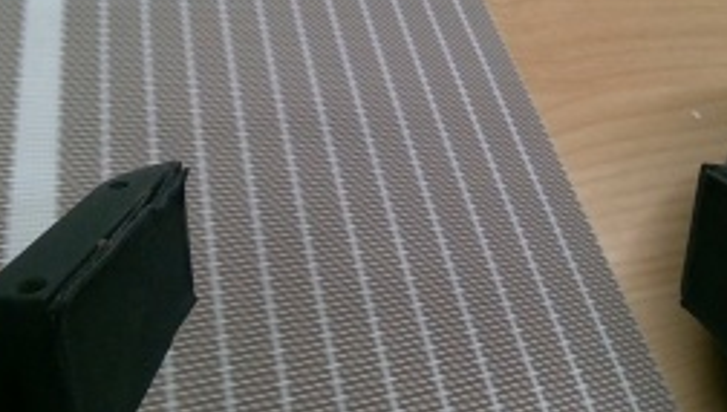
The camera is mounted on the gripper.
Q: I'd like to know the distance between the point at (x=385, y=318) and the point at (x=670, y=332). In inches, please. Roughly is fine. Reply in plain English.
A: The distance separating the point at (x=385, y=318) and the point at (x=670, y=332) is roughly 3 inches.
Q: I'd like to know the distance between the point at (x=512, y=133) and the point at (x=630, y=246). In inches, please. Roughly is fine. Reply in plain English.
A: The distance separating the point at (x=512, y=133) and the point at (x=630, y=246) is roughly 2 inches.
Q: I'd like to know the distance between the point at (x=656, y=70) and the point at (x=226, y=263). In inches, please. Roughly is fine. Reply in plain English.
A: The distance separating the point at (x=656, y=70) and the point at (x=226, y=263) is roughly 7 inches.
